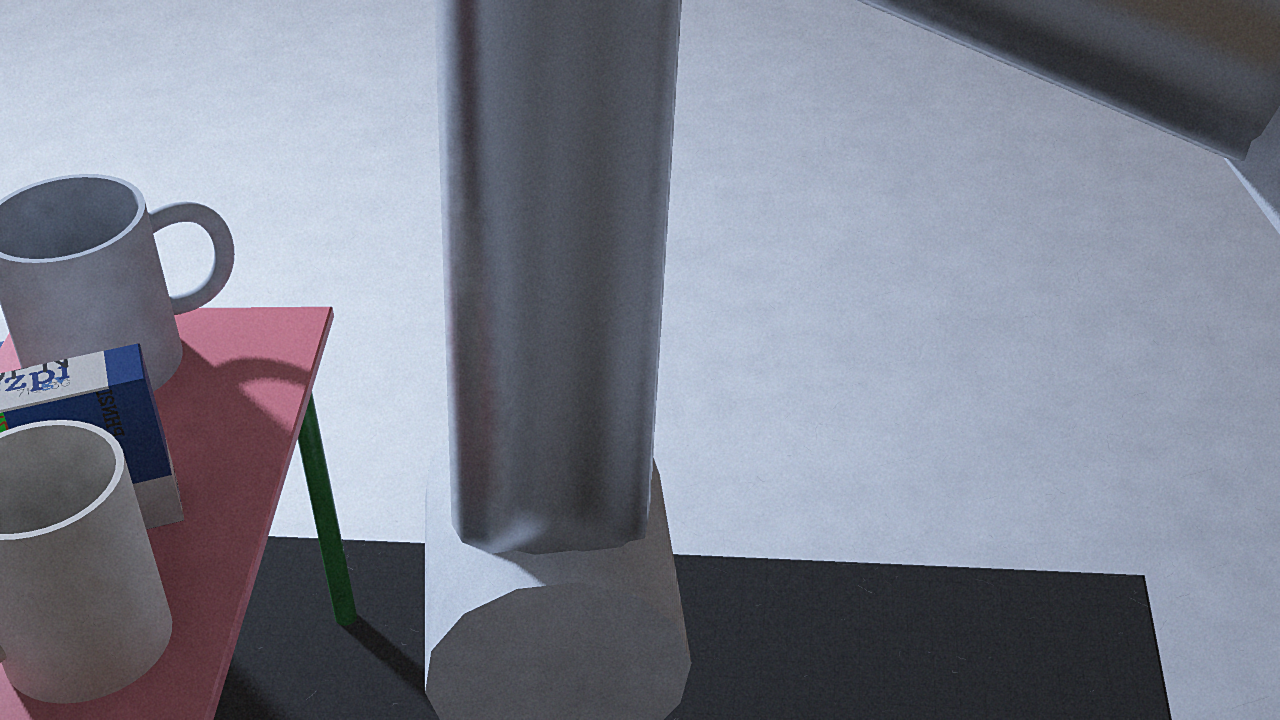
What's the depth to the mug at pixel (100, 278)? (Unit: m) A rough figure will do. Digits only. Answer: 0.8
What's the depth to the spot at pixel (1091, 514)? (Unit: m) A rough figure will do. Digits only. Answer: 2.0
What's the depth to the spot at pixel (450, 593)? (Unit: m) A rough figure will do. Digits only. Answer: 0.7
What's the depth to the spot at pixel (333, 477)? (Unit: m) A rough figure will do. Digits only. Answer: 2.1
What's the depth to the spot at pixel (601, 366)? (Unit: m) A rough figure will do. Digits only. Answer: 0.6
